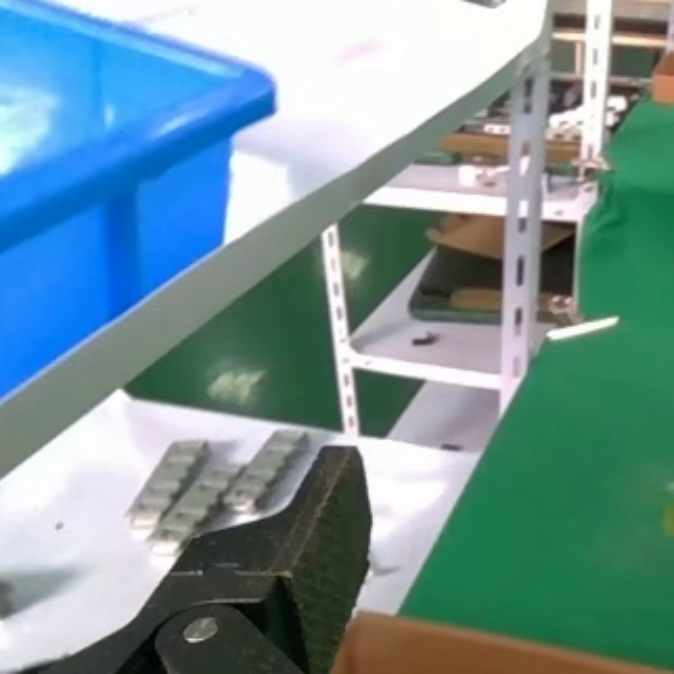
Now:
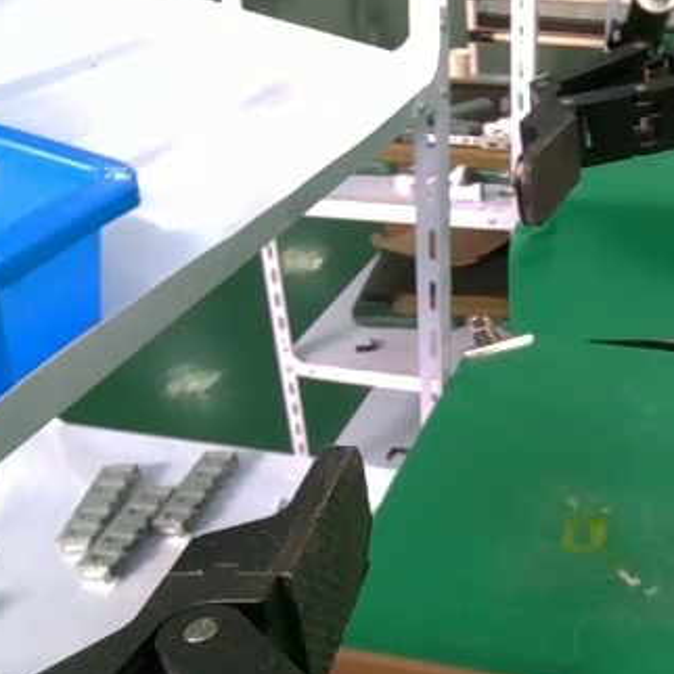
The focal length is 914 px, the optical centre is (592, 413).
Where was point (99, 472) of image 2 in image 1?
[168, 447]
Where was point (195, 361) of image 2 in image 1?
[241, 355]
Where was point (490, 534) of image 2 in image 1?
[586, 517]
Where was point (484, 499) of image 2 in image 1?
[576, 480]
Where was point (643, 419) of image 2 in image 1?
out of view
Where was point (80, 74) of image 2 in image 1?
[182, 14]
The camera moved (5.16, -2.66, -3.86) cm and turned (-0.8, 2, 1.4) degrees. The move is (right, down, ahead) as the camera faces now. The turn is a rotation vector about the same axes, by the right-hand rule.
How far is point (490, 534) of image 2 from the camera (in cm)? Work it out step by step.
Same point in image 1: (586, 517)
Lens distortion: small
Corrected for the turn = (586, 517) rotated by (0.8, -2, -1.4) degrees = (556, 505)
Parallax in x = 556 - 490 = 66 px
Pixels from centre = 556 - 592 = -36 px
Depth = (focal length * move right - pixels from centre * move ahead) / parallax = (914 * 5.16 - (-36) * (-3.86)) / 66 = (4716.24 - 138.96) / 66 = 4577.28 / 66 = 69.4 cm
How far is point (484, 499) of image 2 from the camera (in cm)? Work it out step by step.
Same point in image 1: (576, 480)
Lens distortion: small
Corrected for the turn = (576, 480) rotated by (0.8, -2, -1.4) degrees = (546, 468)
Parallax in x = 546 - 484 = 62 px
Pixels from centre = 546 - 592 = -46 px
Depth = (focal length * move right - pixels from centre * move ahead) / parallax = (914 * 5.16 - (-46) * (-3.86)) / 62 = (4716.24 - 177.56) / 62 = 4538.68 / 62 = 73.2 cm
